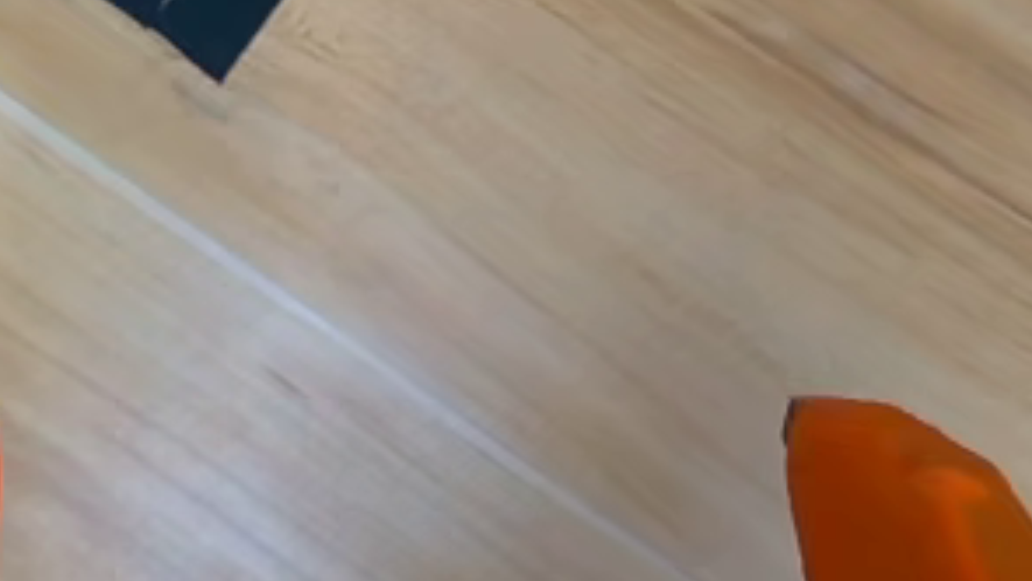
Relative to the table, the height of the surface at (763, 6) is 0.0 cm.
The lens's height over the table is 28.1 cm.
